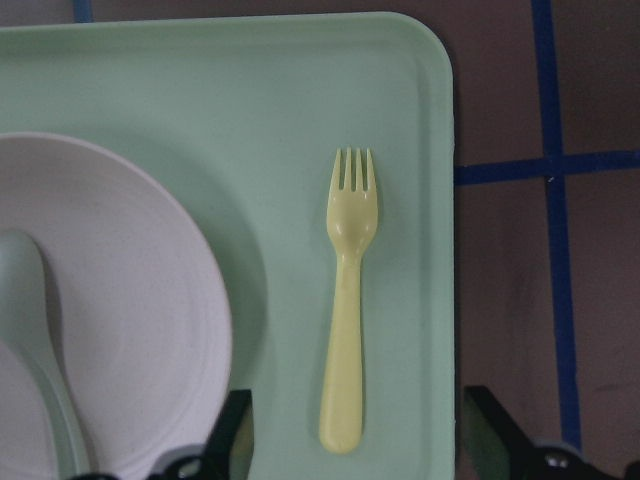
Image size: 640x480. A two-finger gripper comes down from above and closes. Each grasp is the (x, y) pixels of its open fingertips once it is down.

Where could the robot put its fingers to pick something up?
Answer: [[301, 245], [407, 218]]

